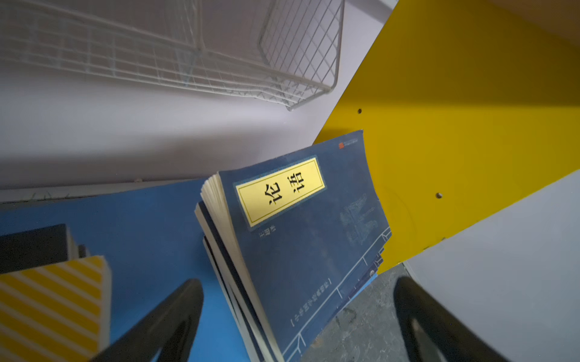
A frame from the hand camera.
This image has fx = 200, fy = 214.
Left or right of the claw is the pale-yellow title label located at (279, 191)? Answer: left
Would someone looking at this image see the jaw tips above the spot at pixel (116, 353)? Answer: yes
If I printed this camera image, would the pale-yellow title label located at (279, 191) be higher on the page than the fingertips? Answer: yes
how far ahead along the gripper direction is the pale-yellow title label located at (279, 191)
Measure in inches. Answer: 3.3
